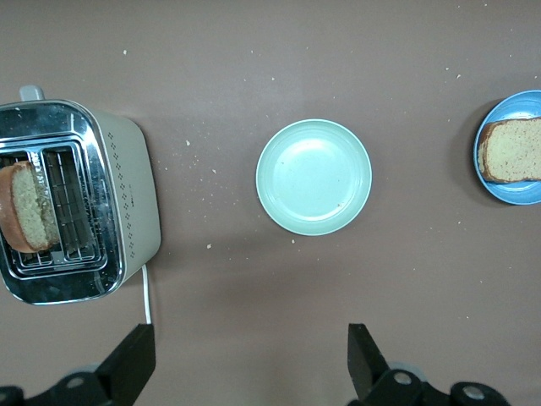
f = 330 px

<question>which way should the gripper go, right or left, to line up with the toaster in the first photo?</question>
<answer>left</answer>
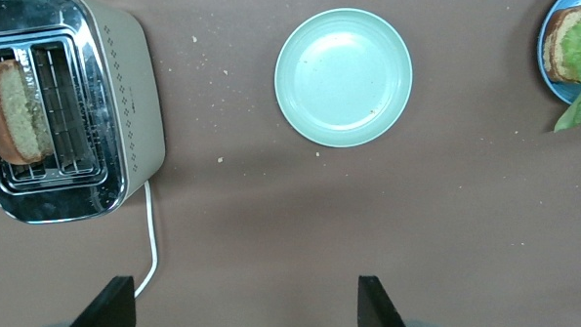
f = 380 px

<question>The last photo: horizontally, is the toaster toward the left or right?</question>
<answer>left</answer>
